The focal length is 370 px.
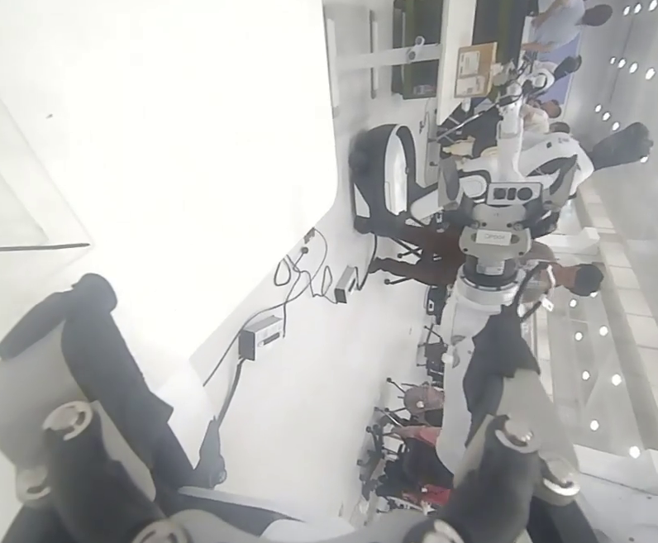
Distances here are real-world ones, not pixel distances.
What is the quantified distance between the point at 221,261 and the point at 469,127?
4.87 m

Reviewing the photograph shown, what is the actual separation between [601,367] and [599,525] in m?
6.19

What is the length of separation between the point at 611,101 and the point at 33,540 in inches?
307.42

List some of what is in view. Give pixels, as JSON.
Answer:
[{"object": "clear plastic sheet", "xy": [18, 149]}]

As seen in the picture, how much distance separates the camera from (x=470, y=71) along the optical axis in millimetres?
2095

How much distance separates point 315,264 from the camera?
217.4 cm

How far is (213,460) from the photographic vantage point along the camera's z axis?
34.91 inches

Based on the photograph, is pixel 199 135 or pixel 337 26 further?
pixel 337 26

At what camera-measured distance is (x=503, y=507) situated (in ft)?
0.22

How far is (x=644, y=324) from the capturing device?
5.57 m

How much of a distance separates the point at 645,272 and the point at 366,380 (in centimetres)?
530.0

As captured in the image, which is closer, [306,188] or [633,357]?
[306,188]

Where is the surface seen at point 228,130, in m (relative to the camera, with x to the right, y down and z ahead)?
(-0.107, -0.143, 0.391)

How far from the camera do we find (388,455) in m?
4.04

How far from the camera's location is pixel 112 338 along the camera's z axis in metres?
0.10

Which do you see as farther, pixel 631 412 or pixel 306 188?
pixel 631 412

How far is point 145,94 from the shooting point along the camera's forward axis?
11.65 inches

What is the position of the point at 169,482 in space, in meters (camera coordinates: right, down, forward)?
(-0.353, 0.464, 0.747)
